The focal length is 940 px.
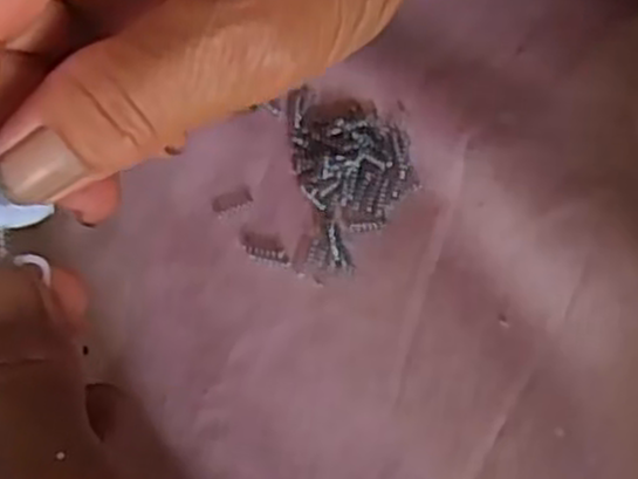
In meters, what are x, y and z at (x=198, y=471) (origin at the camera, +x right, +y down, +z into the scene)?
(-0.031, 0.059, 0.237)

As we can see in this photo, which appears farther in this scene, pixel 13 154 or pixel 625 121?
pixel 625 121

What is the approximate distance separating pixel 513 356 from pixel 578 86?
0.086 meters

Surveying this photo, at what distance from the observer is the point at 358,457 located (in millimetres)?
239

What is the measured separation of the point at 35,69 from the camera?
0.207 m

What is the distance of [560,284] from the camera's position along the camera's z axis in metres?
0.249

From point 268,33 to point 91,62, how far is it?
1.39 inches

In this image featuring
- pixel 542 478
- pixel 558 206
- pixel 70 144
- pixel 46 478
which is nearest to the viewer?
pixel 46 478

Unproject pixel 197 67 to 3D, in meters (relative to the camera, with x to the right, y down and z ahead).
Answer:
(-0.024, -0.033, 0.186)

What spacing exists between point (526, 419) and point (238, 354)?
0.254 ft

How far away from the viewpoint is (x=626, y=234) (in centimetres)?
24.9

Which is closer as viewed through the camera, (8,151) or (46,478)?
(46,478)

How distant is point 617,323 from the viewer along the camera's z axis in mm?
243

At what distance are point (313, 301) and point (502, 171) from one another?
2.50 inches

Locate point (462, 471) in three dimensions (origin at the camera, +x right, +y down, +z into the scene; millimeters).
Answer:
(36, 59, 235)

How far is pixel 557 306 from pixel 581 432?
0.112 ft

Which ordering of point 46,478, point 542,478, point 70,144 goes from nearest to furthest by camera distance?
1. point 46,478
2. point 70,144
3. point 542,478

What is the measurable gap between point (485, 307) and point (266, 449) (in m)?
0.070

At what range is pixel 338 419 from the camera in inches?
9.57

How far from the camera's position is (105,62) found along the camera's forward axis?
0.614ft

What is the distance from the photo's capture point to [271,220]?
0.269 m

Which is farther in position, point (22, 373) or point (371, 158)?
point (371, 158)

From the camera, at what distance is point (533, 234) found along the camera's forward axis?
0.254 meters
